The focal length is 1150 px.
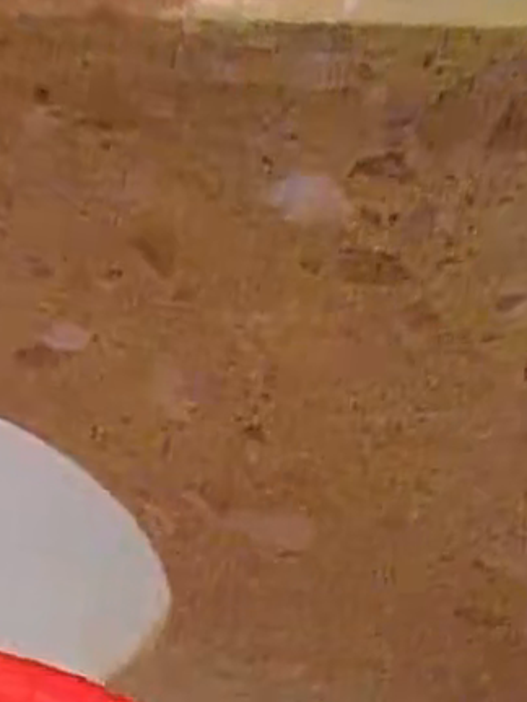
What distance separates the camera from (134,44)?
1.361 feet

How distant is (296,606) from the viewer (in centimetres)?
73.8

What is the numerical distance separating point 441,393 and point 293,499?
13.1 centimetres

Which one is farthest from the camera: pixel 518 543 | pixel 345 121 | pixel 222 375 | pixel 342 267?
pixel 518 543

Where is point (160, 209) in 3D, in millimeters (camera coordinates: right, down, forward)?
(-42, -56, 494)

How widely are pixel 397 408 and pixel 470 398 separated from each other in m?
0.037

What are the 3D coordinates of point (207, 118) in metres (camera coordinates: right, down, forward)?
(-0.019, -0.082, 0.438)

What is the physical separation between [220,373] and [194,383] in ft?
0.056

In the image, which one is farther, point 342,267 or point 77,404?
point 77,404

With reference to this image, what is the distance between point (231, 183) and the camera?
1.544ft

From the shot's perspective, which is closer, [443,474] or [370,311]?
[370,311]

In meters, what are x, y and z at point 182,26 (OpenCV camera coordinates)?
(-0.025, -0.103, 0.401)

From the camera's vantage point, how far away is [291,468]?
2.048 feet

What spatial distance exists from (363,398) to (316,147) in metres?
0.159

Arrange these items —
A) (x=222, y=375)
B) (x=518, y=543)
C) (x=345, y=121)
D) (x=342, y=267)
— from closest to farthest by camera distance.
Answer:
(x=345, y=121) < (x=342, y=267) < (x=222, y=375) < (x=518, y=543)

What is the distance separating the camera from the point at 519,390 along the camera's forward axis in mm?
545

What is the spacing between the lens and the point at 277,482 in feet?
2.089

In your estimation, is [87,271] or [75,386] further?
[75,386]

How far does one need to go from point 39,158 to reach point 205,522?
26.1 cm

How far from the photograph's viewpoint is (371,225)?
48.0cm

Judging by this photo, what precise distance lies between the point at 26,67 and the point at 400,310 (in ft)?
0.598

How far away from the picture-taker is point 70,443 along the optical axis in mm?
632

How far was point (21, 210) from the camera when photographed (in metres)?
0.513
